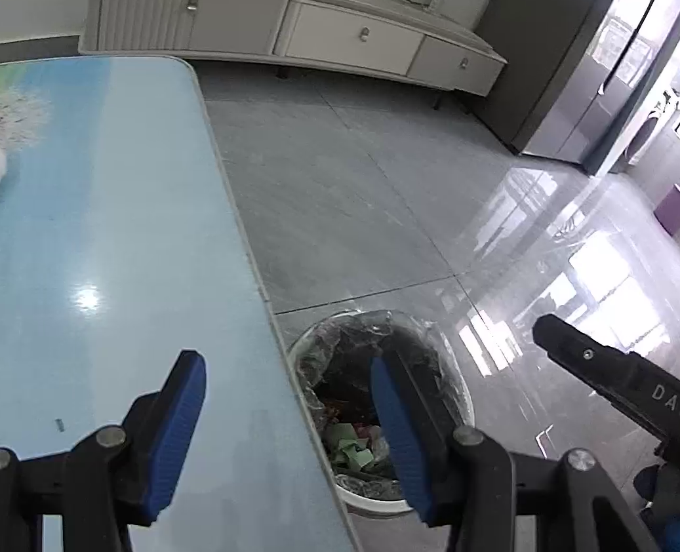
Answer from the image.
Less than 2000 millimeters from the camera: is that where the point at (8, 46) is? Write 1 for yes and 0 for no.
=> 1
Find the distance between the point at (215, 428) and the camera.
=> 169 millimeters from the camera.
What distance separates the point at (470, 326) from the camera?
=> Roughly 976 millimeters from the viewpoint.
The point at (362, 29) and the point at (458, 14): which of them is farther from the lens?
=> The farther one is the point at (458, 14).
